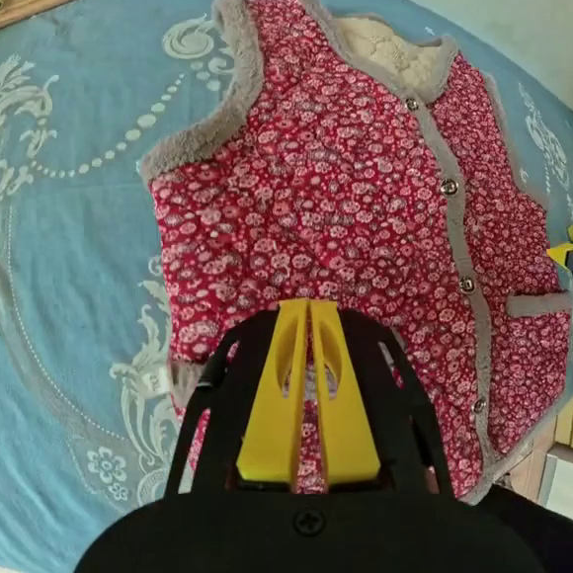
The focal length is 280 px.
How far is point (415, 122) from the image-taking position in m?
0.245

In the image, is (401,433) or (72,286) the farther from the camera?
(72,286)

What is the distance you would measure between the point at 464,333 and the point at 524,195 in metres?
0.274

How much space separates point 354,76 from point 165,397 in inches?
13.71

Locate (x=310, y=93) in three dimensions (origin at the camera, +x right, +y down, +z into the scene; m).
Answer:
(0.020, -0.189, 0.236)

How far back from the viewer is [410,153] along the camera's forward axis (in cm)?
24.4

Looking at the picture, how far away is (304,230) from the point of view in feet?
0.713

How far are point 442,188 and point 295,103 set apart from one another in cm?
16.3

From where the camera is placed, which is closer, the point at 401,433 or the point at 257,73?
the point at 401,433

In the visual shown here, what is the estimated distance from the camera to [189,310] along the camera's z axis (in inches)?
7.43

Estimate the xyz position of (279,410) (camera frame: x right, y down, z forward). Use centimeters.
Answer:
(-0.2, 3.5, 7.3)

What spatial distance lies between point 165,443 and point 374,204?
0.262m

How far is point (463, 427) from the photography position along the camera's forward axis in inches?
8.12

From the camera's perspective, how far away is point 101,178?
20.8 centimetres

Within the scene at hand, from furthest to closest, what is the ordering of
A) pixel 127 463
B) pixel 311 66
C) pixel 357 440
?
1. pixel 311 66
2. pixel 127 463
3. pixel 357 440

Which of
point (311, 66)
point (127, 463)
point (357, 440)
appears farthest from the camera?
point (311, 66)

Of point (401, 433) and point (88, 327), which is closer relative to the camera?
point (401, 433)

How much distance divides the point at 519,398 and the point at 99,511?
0.469 m

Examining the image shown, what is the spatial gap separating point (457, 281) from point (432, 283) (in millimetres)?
31

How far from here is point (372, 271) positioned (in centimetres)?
22.4

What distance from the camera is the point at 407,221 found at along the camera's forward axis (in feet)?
0.778

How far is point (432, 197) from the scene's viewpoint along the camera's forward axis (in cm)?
24.3

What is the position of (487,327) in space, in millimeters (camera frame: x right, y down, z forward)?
(195, 36, 225)
